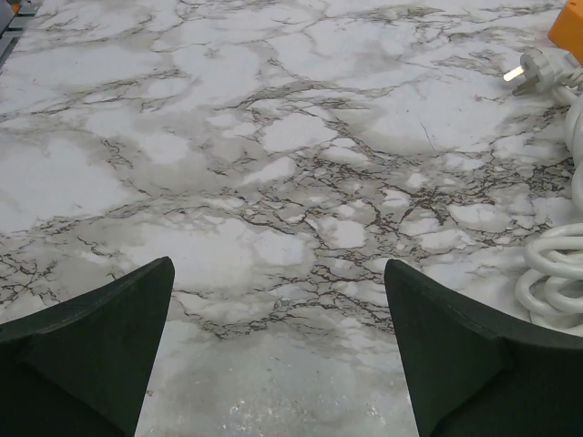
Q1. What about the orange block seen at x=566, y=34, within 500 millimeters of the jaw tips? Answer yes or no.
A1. yes

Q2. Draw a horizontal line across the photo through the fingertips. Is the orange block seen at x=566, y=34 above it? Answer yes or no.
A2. yes

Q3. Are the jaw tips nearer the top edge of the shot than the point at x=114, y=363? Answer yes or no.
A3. yes

